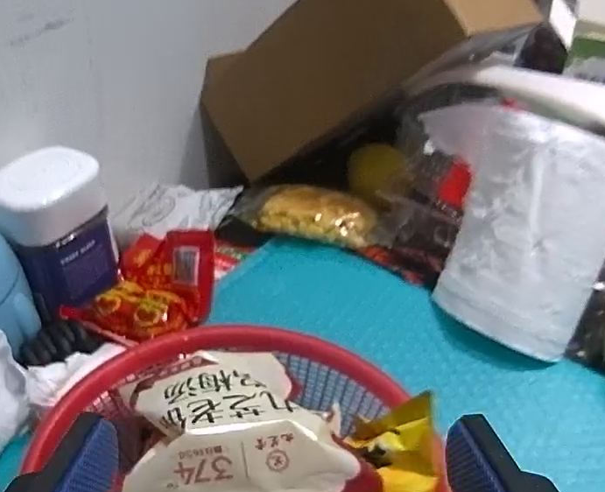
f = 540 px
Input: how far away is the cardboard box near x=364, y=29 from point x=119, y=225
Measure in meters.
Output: 0.222
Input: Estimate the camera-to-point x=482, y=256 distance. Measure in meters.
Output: 0.302
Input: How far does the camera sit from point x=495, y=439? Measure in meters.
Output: 0.102
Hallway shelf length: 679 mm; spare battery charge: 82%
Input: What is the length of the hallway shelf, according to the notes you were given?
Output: 679 mm
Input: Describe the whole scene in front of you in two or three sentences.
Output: A red-rimmed basket holding snack packets sits close to the camera on a teal surface. Behind it are a dark jar with a white lid, red packets, a wrapped bread-like item and a whitish plastic roll. A brown cardboard box leans at an angle near a pale wall.
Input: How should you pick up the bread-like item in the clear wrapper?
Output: Gently, without squashing it
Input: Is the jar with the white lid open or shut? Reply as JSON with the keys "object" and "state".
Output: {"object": "jar with white lid", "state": "shut"}
